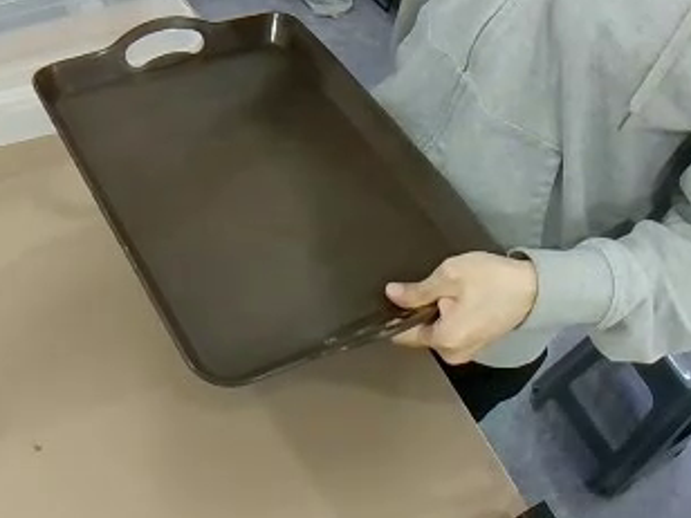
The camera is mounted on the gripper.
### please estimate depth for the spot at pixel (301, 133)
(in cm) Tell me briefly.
The spot at pixel (301, 133) has a depth from the camera of 76 centimeters.

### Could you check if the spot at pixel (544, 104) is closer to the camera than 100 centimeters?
yes

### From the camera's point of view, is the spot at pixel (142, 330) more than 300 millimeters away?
yes

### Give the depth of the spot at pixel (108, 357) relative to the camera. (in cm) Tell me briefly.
In camera coordinates, the spot at pixel (108, 357) has a depth of 77 centimeters.

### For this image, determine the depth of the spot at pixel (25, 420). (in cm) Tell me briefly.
In this image, the depth of the spot at pixel (25, 420) is roughly 71 centimeters.

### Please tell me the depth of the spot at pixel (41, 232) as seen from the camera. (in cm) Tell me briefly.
The distance between the lens and the spot at pixel (41, 232) is 85 centimeters.

